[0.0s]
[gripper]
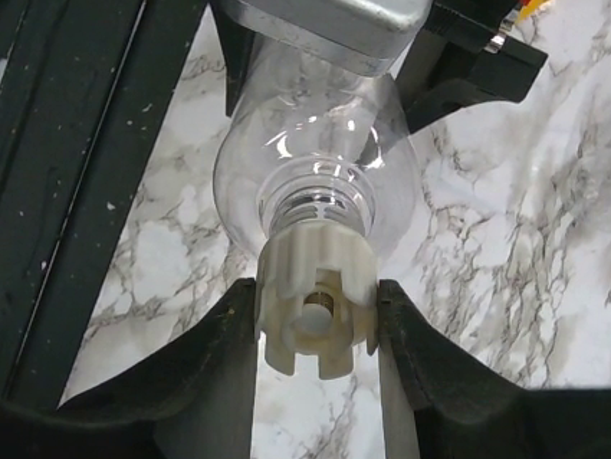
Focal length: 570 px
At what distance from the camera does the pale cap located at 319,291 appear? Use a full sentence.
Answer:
The camera sees the pale cap located at 319,291 at a depth of 0.140 m.
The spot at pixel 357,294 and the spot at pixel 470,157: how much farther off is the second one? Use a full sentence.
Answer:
The spot at pixel 470,157 is farther from the camera than the spot at pixel 357,294 by 0.276 m.
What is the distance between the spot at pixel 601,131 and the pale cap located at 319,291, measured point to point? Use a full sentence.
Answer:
The spot at pixel 601,131 and the pale cap located at 319,291 sit about 0.375 m from each other.
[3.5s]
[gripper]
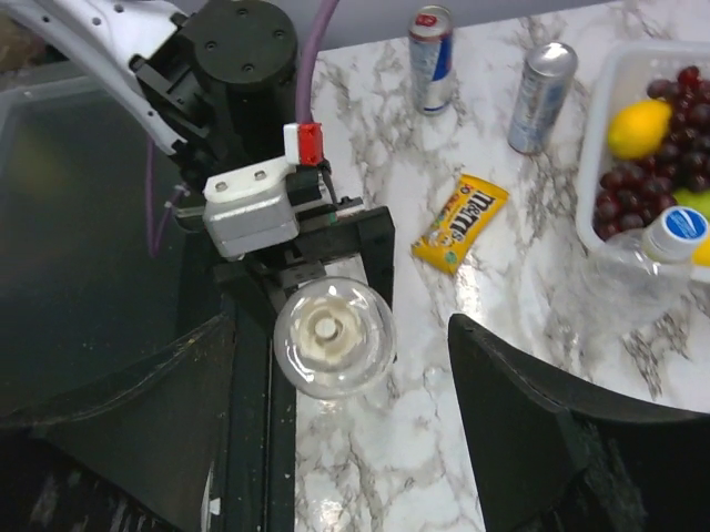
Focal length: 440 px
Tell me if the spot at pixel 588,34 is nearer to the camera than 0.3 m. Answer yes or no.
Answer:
no
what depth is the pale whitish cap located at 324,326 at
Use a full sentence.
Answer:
From the viewpoint of this photo, the pale whitish cap located at 324,326 is 0.187 m away.
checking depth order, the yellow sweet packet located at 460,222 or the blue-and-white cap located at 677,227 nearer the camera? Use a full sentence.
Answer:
In the depth comparison of the yellow sweet packet located at 460,222 and the blue-and-white cap located at 677,227, the closer one is the blue-and-white cap.
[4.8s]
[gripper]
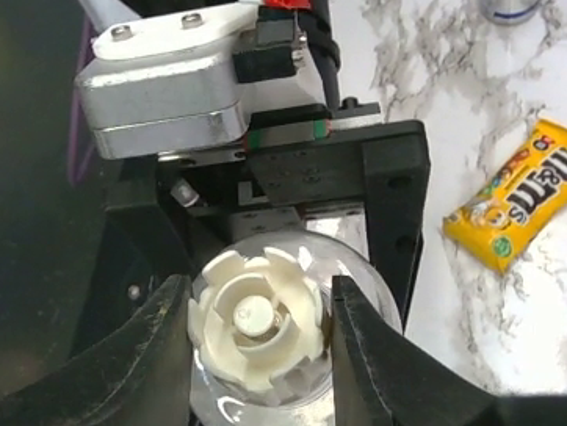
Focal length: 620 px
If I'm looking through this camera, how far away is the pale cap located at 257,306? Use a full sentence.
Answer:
In camera coordinates, the pale cap located at 257,306 has a depth of 0.134 m.
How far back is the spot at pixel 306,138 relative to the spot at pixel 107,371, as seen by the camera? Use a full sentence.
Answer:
Behind the spot at pixel 107,371, at a greater camera distance, sits the spot at pixel 306,138, by 0.116 m.
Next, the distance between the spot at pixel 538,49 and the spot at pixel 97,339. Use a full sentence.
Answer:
The real-world distance between the spot at pixel 538,49 and the spot at pixel 97,339 is approximately 0.462 m.
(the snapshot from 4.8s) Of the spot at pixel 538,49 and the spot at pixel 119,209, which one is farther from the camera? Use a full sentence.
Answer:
Comparing the spot at pixel 119,209 with the spot at pixel 538,49, the object at greater depth is the spot at pixel 538,49.
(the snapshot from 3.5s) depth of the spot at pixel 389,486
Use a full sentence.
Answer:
Relative to the camera, the spot at pixel 389,486 sits at a depth of 0.450 m.
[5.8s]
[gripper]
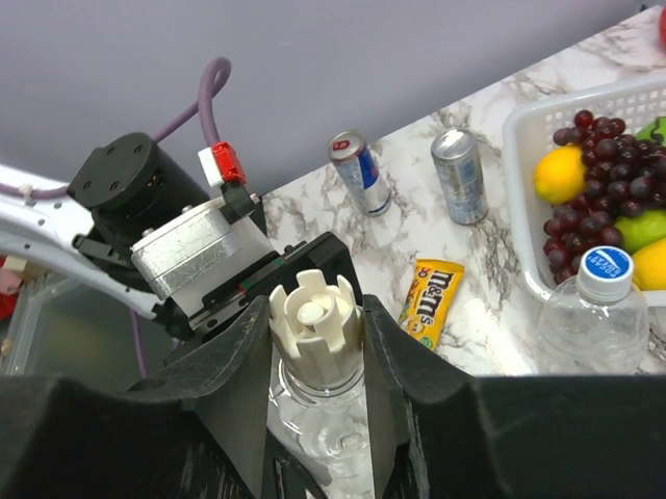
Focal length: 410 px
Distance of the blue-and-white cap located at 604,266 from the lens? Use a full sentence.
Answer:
By my estimate, the blue-and-white cap located at 604,266 is 0.263 m from the camera.
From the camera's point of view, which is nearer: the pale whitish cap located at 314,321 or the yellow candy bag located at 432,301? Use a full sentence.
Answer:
For the pale whitish cap located at 314,321 versus the yellow candy bag located at 432,301, closer to the camera is the pale whitish cap.
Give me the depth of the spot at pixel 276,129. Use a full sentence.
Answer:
The z-distance from the camera to the spot at pixel 276,129 is 0.700 m.
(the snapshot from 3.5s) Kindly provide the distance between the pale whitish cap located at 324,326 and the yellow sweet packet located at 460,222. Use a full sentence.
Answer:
The distance of the pale whitish cap located at 324,326 from the yellow sweet packet located at 460,222 is about 0.365 m.
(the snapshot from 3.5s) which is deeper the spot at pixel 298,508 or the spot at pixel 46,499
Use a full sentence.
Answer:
As for the spot at pixel 298,508 and the spot at pixel 46,499, the farther away is the spot at pixel 298,508.
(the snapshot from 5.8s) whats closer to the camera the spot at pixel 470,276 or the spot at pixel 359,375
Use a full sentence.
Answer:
Of the spot at pixel 470,276 and the spot at pixel 359,375, the camera is closer to the spot at pixel 359,375.
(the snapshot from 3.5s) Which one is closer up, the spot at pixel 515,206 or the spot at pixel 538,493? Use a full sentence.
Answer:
From the camera's viewpoint, the closer of the spot at pixel 515,206 and the spot at pixel 538,493 is the spot at pixel 538,493.
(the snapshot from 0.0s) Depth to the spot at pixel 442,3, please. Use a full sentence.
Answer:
Seen from the camera, the spot at pixel 442,3 lies at a depth of 0.109 m.
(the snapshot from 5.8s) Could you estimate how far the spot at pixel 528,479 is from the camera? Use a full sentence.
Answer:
Relative to the camera, the spot at pixel 528,479 sits at a depth of 0.030 m.
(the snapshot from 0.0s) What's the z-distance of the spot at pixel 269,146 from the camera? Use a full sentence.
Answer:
From where the picture was taken, the spot at pixel 269,146 is about 0.171 m away.
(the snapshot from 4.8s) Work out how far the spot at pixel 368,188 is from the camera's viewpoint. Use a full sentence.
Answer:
The depth of the spot at pixel 368,188 is 0.206 m.
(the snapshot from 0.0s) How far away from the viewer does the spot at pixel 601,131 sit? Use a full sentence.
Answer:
The spot at pixel 601,131 has a depth from the camera of 0.423 m.
